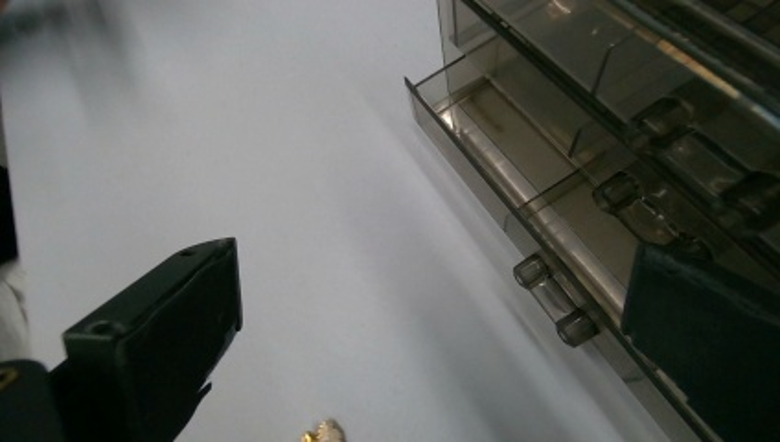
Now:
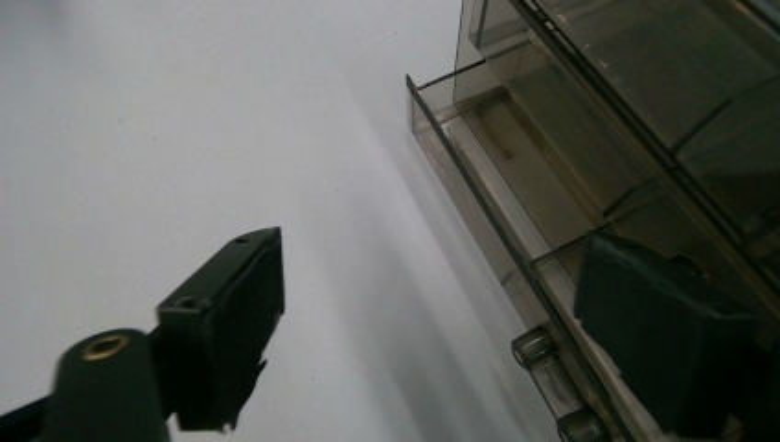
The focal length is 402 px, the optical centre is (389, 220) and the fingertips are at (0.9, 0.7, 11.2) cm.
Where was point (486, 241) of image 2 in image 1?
[486, 198]
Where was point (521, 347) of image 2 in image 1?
[520, 271]
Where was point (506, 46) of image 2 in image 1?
[480, 42]
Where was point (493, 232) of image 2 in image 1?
[491, 189]
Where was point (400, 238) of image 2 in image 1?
[417, 208]
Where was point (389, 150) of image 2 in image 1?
[400, 139]
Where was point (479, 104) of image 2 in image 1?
[470, 92]
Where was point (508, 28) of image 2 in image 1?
[477, 28]
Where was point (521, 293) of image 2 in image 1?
[517, 232]
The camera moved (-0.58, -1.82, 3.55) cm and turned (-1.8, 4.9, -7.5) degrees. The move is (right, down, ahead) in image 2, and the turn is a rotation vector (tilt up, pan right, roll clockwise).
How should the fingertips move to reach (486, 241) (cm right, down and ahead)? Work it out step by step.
Match in image 1: (486, 198)
Lens distortion: small
Without the rotation = (486, 198) rotated by (1.8, -4.9, 7.5) degrees = (453, 196)
Shift in y = 196 − 241 = -45 px
Pixels from centre = 196 − 220 = -24 px
Depth = (focal length × move down − pixels from centre × move ahead) ÷ shift = (402 × (-1.82) − (-24) × 3.55) ÷ (-45) = (-731.64 − (-85.2)) ÷ (-45) = -646.44 ÷ (-45) = 14.4 cm
Right of the camera = (x − centre x) × depth ÷ focal length = (486 − 389) × 14.4 ÷ 402 = 3.5 cm
Down from the camera = (y − centre y) × depth ÷ focal length = (241 − 220) × 14.4 ÷ 402 = 0.8 cm
Offset = (right, down, depth) − fingertips = (3.5, 0.8, 14.4) − (0.9, 0.7, 11.2) = (2.6, 0.1, 3.2) cm
If I closed now, would that point be between the fingertips? no
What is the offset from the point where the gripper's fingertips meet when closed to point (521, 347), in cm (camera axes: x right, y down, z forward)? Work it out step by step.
Match in image 1: (520, 271)
Lens distortion: small
Without the rotation = (520, 271) rotated by (1.8, -4.9, 7.5) degrees = (476, 271)
Shift in y = 271 − 347 = -76 px
Pixels from centre = 271 − 220 = 51 px
Depth = (focal length × move down − pixels from centre × move ahead) ÷ shift = (402 × (-1.82) − 51 × 3.55) ÷ (-76) = (-731.64 − 181.05) ÷ (-76) = -912.69 ÷ (-76) = 12.0 cm
Right of the camera = (x − centre x) × depth ÷ focal length = (521 − 389) × 12.0 ÷ 402 = 3.9 cm
Down from the camera = (y − centre y) × depth ÷ focal length = (347 − 220) × 12.0 ÷ 402 = 3.8 cm
Offset = (right, down, depth) − fingertips = (3.9, 3.8, 12.0) − (0.9, 0.7, 11.2) = (3.0, 3.1, 0.8) cm
If I closed now, would that point be between the fingertips? no
